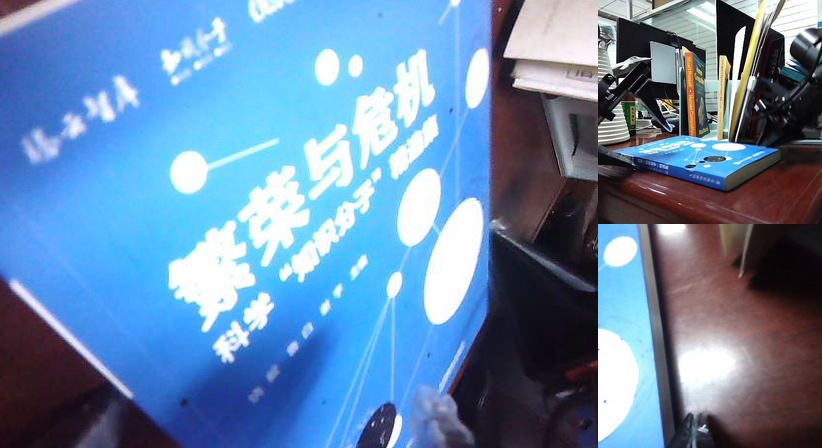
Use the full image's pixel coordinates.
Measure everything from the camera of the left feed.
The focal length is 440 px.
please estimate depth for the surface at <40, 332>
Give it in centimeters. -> Roughly 8.6 cm.
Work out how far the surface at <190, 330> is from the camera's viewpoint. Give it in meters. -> Roughly 0.100 m.
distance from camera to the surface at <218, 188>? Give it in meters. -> Roughly 0.097 m.
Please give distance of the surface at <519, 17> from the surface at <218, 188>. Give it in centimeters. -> Roughly 17.0 cm.
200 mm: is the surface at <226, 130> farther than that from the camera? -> No.
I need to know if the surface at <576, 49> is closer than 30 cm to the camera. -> Yes.
